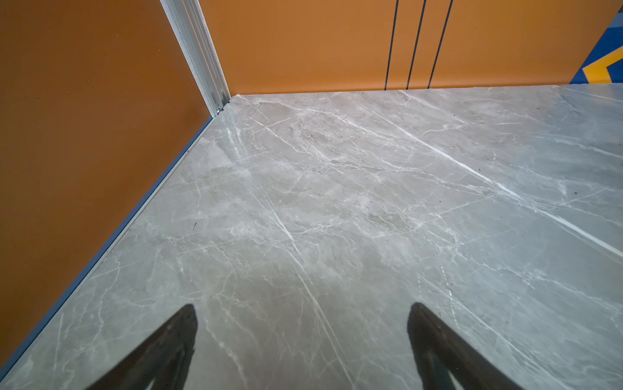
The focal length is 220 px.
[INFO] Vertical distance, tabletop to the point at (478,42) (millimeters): 53
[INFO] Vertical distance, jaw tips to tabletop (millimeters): 74
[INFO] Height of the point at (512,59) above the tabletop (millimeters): 29
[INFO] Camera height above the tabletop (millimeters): 178
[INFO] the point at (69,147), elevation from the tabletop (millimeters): 69
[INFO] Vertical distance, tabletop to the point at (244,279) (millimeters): 0
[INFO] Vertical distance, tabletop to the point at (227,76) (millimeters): 26
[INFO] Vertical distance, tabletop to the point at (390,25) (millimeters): 84
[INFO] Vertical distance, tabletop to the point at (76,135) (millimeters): 74
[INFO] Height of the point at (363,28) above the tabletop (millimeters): 84
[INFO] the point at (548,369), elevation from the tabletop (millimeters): 0
